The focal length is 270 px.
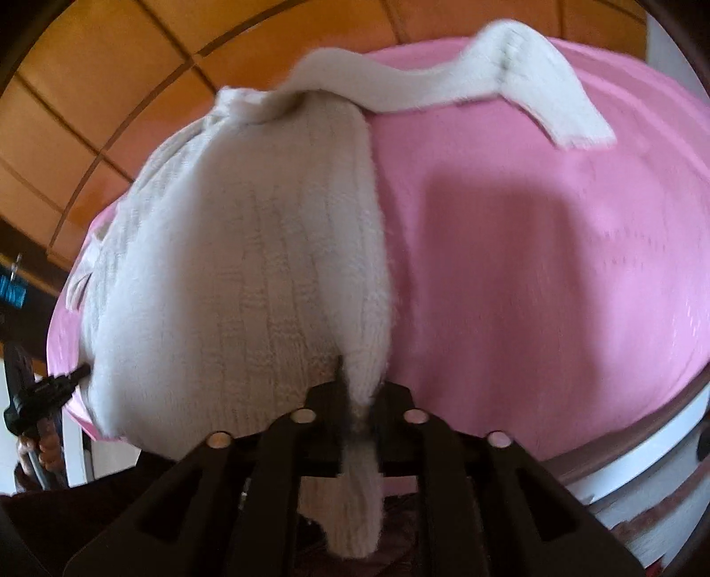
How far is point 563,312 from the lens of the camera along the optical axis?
0.402 ft

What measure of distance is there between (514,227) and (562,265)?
39 millimetres

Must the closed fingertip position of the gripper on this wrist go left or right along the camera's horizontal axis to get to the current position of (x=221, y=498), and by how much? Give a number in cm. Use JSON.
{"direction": "left", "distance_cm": 3.4}

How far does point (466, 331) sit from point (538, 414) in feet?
0.190

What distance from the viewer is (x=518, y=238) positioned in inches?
5.57

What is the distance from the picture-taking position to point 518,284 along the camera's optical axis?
0.135m

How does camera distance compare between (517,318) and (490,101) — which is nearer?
(517,318)

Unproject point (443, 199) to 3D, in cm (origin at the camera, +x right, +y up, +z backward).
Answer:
(5.3, 6.2, -15.8)

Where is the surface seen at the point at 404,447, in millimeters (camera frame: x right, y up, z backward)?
(14, -43, -70)

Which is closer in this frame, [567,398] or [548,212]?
[567,398]

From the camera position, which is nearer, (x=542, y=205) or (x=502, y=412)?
(x=502, y=412)

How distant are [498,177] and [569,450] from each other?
172 millimetres

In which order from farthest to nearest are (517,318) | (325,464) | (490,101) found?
(490,101) → (517,318) → (325,464)

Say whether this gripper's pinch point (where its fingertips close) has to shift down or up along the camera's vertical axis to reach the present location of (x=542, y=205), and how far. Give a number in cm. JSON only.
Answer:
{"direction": "up", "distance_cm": 9.8}

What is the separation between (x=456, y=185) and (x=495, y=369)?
0.115m

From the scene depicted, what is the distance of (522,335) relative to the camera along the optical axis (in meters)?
0.125

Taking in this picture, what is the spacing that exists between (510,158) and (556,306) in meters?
0.113

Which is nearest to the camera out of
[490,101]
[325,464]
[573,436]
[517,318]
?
[325,464]

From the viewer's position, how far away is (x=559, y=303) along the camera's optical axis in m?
0.125

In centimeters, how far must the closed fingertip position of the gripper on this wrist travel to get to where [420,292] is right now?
5.2

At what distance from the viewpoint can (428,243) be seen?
150 mm

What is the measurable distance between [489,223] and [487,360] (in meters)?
0.082

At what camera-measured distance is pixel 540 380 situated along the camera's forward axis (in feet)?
0.369

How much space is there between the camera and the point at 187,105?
37.6 centimetres

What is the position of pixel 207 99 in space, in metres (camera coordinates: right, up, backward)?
(-0.304, 0.402, -0.379)

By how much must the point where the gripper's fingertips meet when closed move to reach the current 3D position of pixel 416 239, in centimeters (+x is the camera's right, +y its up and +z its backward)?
(3.2, 7.0, -2.2)

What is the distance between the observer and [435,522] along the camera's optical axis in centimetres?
4.0
